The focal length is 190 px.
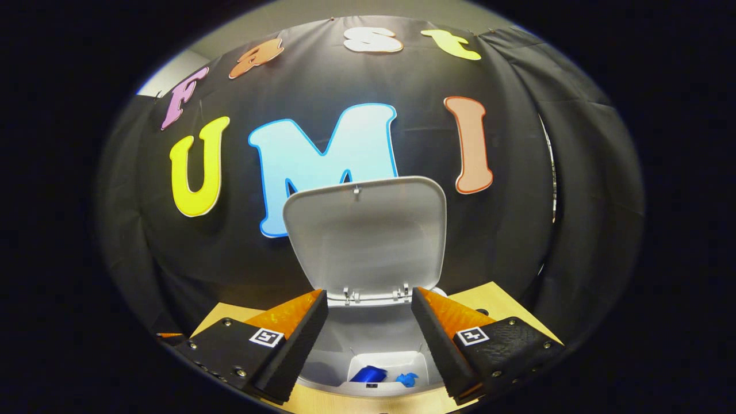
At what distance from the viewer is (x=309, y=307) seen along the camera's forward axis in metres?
0.112

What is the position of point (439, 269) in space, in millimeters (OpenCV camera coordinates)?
(105, 97, 247)

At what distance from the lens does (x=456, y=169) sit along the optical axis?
16.89 inches

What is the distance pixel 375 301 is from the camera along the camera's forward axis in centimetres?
26.6

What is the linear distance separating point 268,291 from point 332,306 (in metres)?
0.357

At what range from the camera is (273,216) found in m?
0.402

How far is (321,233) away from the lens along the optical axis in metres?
0.226

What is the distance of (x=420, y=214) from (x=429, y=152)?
0.895 feet

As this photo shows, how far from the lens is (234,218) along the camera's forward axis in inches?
15.90

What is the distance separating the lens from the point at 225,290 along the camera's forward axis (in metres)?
0.470

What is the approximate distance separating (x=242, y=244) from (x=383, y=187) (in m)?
0.453

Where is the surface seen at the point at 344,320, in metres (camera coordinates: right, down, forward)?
(-0.045, 0.231, 0.288)

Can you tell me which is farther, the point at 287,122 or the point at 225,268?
the point at 225,268

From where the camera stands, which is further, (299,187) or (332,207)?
(299,187)

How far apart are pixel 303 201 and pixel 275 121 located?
33.2 cm

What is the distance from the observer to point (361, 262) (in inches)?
9.66

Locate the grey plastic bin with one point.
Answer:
[368,351]
